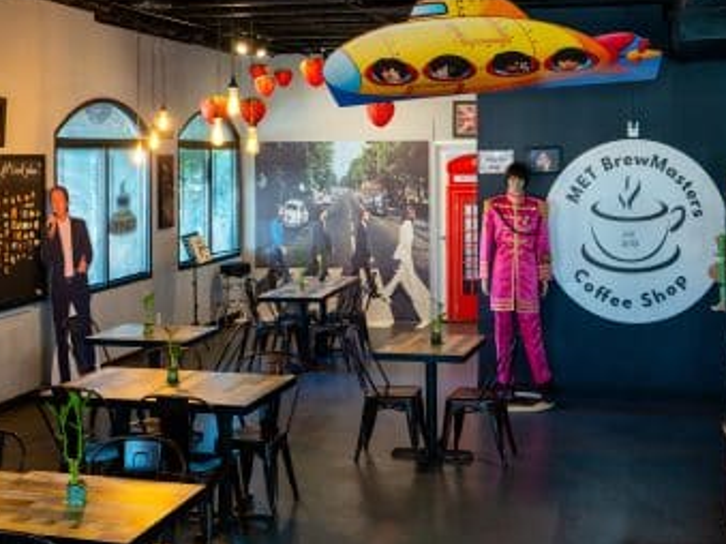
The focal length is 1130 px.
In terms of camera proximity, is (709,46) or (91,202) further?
(91,202)

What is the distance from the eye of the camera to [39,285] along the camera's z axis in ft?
33.7

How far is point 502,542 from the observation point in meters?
6.09

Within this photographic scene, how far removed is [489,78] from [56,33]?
17.0 ft

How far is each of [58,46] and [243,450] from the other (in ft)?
18.1

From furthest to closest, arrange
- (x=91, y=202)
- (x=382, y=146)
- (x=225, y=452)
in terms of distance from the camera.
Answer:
(x=382, y=146), (x=91, y=202), (x=225, y=452)

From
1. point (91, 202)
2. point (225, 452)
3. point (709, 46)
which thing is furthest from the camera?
point (91, 202)

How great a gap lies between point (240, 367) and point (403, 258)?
427 cm

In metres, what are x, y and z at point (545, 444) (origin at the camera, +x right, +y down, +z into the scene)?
(1.35, 1.28, 8.28)

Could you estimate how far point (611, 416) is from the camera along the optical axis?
30.0ft

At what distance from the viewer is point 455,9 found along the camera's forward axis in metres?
6.83

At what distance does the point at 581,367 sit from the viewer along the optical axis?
9992mm

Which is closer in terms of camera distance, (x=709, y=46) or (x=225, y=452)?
(x=225, y=452)

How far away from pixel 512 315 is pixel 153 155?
4968mm

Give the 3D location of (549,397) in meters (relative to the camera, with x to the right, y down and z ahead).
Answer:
(1.64, 1.10, 9.85)

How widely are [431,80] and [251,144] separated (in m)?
4.97

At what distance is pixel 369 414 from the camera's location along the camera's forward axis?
7859 millimetres

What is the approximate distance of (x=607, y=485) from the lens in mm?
7183

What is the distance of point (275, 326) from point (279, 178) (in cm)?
435

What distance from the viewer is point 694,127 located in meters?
9.56

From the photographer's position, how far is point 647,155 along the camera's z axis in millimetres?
9694

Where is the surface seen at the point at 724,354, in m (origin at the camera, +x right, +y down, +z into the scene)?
(3.13, 0.71, 9.61)

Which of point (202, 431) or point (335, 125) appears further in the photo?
point (335, 125)
